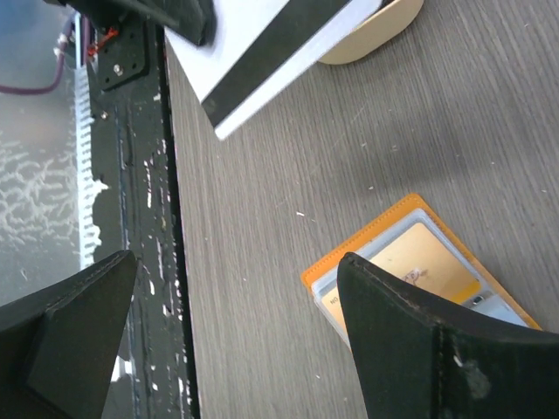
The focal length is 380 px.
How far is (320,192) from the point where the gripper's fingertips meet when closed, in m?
0.167

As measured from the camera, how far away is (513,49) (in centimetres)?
27.1

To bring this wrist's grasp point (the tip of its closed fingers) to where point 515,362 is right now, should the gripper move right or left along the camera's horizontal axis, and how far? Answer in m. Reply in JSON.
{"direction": "right", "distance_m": 0.052}

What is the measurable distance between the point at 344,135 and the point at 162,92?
20.6 centimetres

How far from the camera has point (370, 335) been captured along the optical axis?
4.52 inches

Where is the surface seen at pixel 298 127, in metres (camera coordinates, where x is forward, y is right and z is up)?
(0.322, 0.015, 0.069)

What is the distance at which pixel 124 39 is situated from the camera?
0.413m

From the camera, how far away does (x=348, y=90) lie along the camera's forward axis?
0.311 meters

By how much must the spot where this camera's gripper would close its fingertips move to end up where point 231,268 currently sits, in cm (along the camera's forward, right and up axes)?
(17.4, -2.4, -3.1)

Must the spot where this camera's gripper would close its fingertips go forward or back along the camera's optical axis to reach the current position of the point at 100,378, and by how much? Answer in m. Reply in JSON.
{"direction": "back", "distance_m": 0.039}

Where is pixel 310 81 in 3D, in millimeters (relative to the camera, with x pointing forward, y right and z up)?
(325, 25, 108)

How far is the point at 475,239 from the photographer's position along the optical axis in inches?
10.17

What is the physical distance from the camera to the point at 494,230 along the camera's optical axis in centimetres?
25.6

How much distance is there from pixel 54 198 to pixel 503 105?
1.463 feet

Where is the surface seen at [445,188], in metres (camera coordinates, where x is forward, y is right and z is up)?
(0.271, 0.113, 0.015)

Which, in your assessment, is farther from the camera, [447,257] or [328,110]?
[328,110]

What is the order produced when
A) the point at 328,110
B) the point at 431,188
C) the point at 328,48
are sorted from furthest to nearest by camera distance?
1. the point at 328,110
2. the point at 431,188
3. the point at 328,48

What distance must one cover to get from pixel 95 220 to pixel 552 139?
396 mm

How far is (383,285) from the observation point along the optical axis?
0.352 feet

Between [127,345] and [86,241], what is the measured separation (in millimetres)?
123

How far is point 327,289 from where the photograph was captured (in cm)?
27.0

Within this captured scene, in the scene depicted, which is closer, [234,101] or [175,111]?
[234,101]

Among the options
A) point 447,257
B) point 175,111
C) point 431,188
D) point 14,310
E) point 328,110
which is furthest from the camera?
point 175,111

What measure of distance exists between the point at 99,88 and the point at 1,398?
1.423ft

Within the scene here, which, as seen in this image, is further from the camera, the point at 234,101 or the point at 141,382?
the point at 141,382

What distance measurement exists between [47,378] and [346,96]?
28.5 centimetres

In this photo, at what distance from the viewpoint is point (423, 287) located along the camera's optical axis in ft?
0.819
